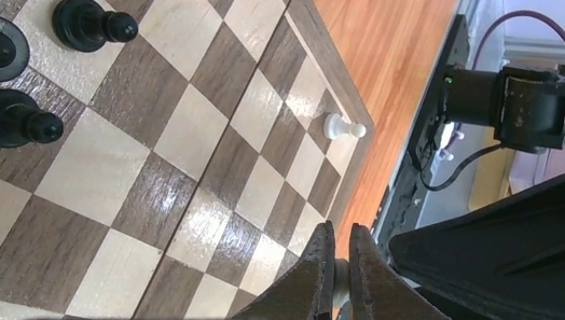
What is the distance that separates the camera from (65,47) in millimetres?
147

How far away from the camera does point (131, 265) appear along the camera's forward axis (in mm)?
179

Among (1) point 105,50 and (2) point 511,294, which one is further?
(1) point 105,50

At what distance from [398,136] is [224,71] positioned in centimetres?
29.0

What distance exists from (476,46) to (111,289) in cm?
59.9

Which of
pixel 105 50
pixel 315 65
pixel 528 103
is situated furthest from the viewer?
pixel 528 103

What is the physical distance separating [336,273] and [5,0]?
0.363 ft

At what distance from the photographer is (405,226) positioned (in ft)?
1.682

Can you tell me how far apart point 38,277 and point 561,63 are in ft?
2.886

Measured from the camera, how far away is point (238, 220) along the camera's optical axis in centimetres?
22.8

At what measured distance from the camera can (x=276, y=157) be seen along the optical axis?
245 millimetres

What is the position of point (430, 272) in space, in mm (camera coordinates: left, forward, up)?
(-48, 145, -36)

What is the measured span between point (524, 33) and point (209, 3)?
0.761 m

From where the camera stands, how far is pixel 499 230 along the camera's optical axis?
0.499 feet

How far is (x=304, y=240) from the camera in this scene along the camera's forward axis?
285mm

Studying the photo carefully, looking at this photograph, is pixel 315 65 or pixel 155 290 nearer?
pixel 155 290

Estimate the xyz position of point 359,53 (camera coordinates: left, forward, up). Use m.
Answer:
(-0.060, 0.357, 0.082)

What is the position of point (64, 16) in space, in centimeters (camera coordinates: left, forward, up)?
(6.0, 14.0, 4.0)

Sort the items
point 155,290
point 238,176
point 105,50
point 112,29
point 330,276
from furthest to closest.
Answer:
point 238,176
point 155,290
point 105,50
point 112,29
point 330,276

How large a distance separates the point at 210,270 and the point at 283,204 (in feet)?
0.195

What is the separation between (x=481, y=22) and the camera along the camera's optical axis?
24.85 inches

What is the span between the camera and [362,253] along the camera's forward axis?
0.110 metres

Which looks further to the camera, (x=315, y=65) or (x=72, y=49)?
(x=315, y=65)
